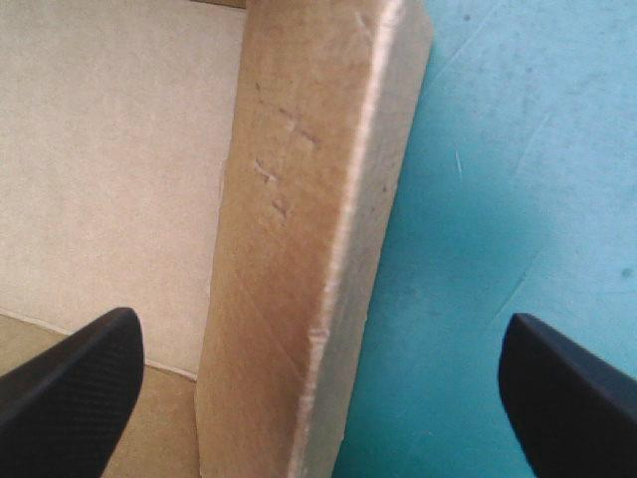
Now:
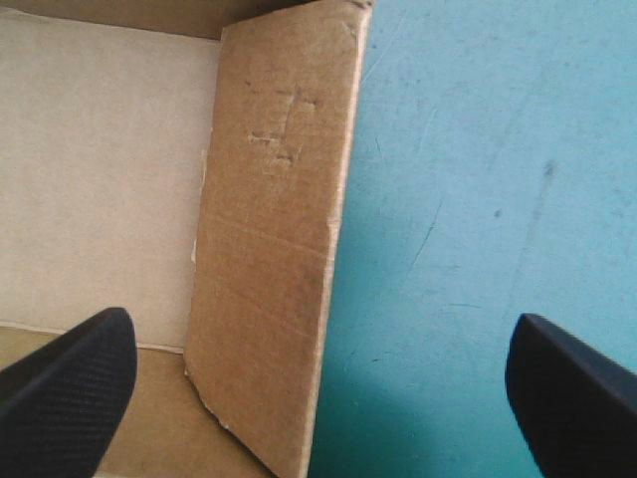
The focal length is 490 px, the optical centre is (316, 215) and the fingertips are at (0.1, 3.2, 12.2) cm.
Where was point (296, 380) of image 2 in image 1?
out of view
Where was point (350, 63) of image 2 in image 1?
[359, 88]
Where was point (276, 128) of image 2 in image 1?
[274, 163]
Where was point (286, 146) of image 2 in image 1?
[281, 194]
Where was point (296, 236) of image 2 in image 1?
[278, 329]
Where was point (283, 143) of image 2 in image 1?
[279, 188]
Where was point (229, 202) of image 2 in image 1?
[233, 241]
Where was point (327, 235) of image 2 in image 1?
[307, 352]
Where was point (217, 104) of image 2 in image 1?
[236, 104]
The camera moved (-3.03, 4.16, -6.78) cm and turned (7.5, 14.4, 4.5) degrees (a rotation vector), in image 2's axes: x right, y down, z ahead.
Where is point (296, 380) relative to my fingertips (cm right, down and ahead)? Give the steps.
Same point in image 1: out of view, so can't triangulate
Depth by eye ≈ 17.8 cm
Right of the camera = (x - centre x) · depth / focal length = (296 - 316) · 17.8 / 490 = -0.7 cm
Down from the camera = (y - centre y) · depth / focal length = (380 - 215) · 17.8 / 490 = 6.0 cm
Offset = (right, down, depth) - fingertips = (-0.7, 6.0, 17.8) - (0.1, 3.2, 12.2) = (-0.8, 2.8, 5.6) cm
Between the fingers? no
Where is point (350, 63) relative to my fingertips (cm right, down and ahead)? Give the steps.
Same point in image 1: (359, 88)
Lens distortion: small
Without the rotation = (359, 88) rotated by (-7.5, -14.4, -4.5) degrees = (228, 156)
Shift in x = 228 - 350 = -122 px
Pixels from centre = 228 - 316 = -88 px
Depth = (focal length · move right - pixels from centre · move ahead) / shift = (490 · (-3.03) - (-88) · (-6.78)) / (-122) = (-1484.7 - 596.64) / (-122) = -2081.34 / (-122) = 17.1 cm
Right of the camera = (x - centre x) · depth / focal length = (350 - 316) · 17.1 / 490 = 1.2 cm
Down from the camera = (y - centre y) · depth / focal length = (63 - 215) · 17.1 / 490 = -5.3 cm
Offset = (right, down, depth) - fingertips = (1.2, -5.3, 17.1) - (0.1, 3.2, 12.2) = (1.1, -8.5, 4.9) cm
Between the fingers? no
